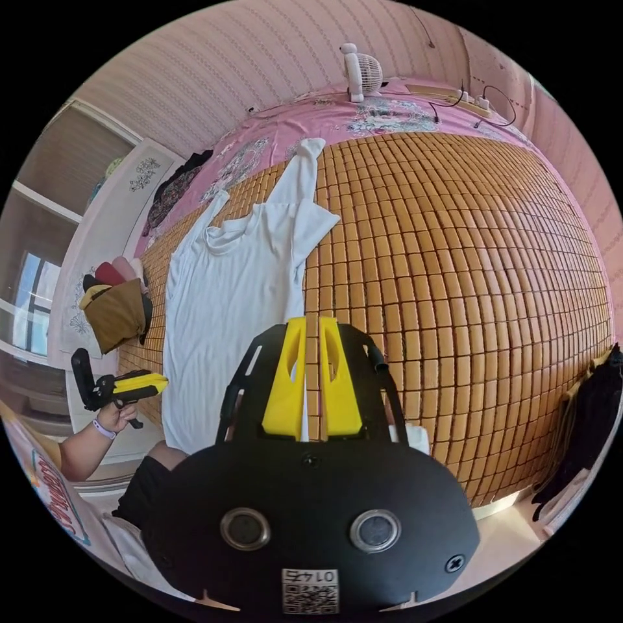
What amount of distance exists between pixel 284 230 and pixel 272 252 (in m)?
0.048

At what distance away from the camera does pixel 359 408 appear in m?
0.063

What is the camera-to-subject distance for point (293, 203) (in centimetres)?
31.8

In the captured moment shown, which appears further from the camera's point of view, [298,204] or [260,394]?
[298,204]

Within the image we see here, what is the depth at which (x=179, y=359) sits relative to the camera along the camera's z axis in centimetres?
36.6

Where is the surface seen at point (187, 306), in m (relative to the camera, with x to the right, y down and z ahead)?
(-0.302, -0.029, 0.393)

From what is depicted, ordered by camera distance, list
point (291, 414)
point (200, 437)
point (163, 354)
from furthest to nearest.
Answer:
1. point (163, 354)
2. point (200, 437)
3. point (291, 414)

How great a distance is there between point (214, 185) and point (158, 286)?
43.6cm

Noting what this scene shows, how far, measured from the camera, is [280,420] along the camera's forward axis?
60 mm

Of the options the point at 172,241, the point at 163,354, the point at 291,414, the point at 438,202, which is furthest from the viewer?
the point at 172,241

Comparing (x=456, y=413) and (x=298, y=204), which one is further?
(x=298, y=204)

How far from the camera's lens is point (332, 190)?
0.993ft

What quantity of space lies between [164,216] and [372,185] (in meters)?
1.061

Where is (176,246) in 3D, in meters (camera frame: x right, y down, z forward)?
(-0.473, -0.256, 0.517)

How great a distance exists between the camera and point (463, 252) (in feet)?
0.638

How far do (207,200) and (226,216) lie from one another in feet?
0.771

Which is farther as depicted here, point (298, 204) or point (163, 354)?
point (163, 354)

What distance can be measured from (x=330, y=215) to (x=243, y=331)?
252mm

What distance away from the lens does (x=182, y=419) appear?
33.1cm

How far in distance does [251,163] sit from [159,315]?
58.9 cm

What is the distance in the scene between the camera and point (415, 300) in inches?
8.39

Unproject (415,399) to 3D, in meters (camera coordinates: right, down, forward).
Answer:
(0.131, 0.100, 0.189)

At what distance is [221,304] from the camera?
344 mm
